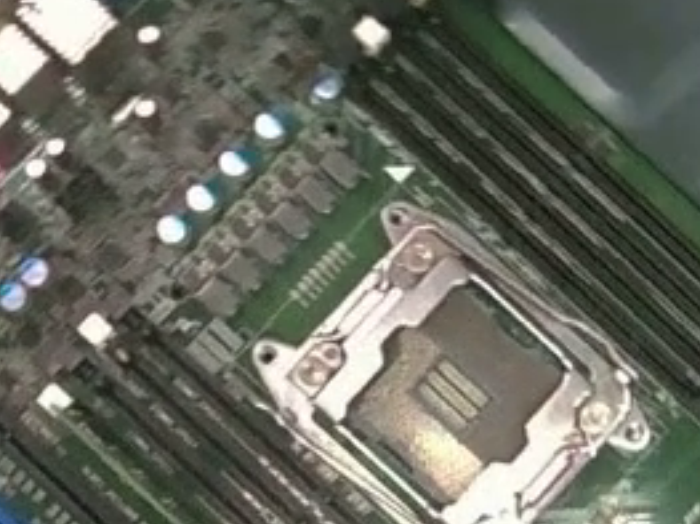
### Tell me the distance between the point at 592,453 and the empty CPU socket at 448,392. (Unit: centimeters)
I get 4.5 cm.

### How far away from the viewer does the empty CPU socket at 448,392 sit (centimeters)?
It's roughly 30.5 cm from the lens.

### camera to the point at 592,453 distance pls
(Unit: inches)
Roughly 11.9 in from the viewpoint.

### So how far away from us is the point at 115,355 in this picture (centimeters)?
Around 29.9 cm.

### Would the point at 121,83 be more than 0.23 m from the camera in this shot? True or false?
True

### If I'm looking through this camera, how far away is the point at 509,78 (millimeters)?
Somewhere near 318 mm.

